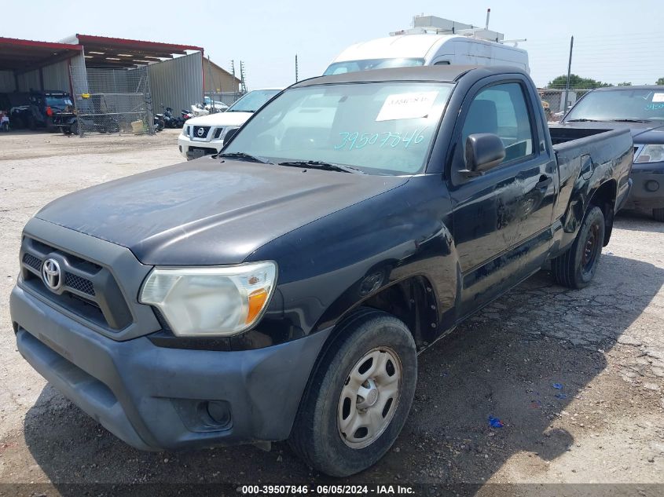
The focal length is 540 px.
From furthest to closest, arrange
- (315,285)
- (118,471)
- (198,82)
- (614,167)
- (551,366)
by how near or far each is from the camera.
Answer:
(198,82) → (614,167) → (551,366) → (118,471) → (315,285)

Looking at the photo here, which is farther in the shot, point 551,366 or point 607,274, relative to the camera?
point 607,274

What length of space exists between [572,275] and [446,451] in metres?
2.59

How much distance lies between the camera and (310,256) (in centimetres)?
209

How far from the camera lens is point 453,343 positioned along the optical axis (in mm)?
3830

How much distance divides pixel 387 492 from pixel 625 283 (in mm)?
3667

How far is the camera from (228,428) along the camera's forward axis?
203 cm

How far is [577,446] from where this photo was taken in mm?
2740

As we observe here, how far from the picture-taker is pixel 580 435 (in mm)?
2832

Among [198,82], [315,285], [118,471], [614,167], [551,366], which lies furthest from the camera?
[198,82]

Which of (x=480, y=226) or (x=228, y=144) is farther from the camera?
(x=228, y=144)

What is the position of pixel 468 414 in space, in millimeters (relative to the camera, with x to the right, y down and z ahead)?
(756, 921, 2996)

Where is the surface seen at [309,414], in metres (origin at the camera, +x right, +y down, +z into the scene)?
(-0.09, 0.66, 2.15)

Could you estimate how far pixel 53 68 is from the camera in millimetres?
28703

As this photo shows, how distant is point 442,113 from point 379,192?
2.50 feet

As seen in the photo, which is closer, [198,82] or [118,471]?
[118,471]

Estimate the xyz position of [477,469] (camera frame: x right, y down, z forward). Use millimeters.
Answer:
(688, 1045, 2564)

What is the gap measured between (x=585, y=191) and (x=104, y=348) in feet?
12.3

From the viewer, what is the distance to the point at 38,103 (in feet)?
82.5

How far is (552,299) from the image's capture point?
4609 mm

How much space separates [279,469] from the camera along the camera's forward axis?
2545mm

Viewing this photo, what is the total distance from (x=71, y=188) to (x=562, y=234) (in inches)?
331

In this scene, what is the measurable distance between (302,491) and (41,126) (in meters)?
28.6
